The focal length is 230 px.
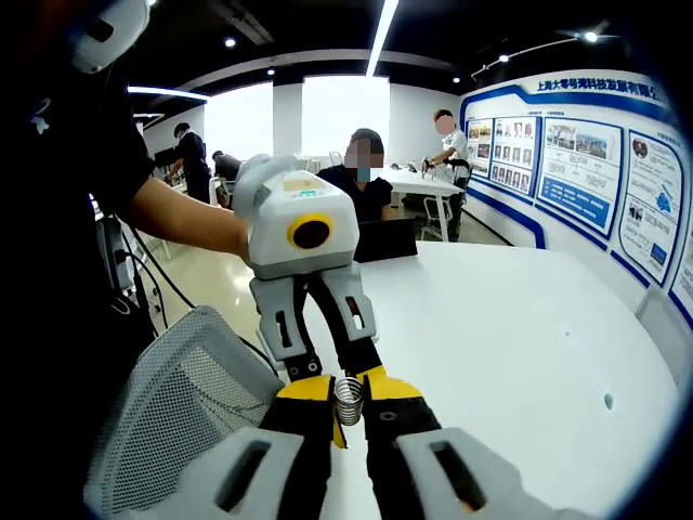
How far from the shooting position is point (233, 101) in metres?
3.497

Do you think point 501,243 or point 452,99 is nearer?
point 501,243

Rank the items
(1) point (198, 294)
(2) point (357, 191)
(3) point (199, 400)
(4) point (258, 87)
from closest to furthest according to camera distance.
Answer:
(3) point (199, 400), (2) point (357, 191), (1) point (198, 294), (4) point (258, 87)

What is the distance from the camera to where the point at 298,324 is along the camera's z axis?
6.00 inches

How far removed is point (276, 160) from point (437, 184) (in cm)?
221.6

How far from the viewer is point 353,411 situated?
10.8 cm

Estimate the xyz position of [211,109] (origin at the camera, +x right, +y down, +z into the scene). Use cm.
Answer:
(-315.1, -358.7, 353.2)

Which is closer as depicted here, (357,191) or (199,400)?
(199,400)

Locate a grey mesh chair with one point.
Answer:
(164, 412)

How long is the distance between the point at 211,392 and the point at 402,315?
351 millimetres

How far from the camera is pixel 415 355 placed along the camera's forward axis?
1.123ft

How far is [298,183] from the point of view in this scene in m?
0.137

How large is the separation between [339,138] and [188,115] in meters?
3.826

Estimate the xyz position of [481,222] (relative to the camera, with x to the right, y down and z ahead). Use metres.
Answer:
(2.268, -0.789, 3.456)

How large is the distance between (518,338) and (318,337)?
390mm

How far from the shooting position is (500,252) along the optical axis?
0.696 metres

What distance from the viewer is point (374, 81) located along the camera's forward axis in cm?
339.3

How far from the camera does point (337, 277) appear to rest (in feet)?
0.571
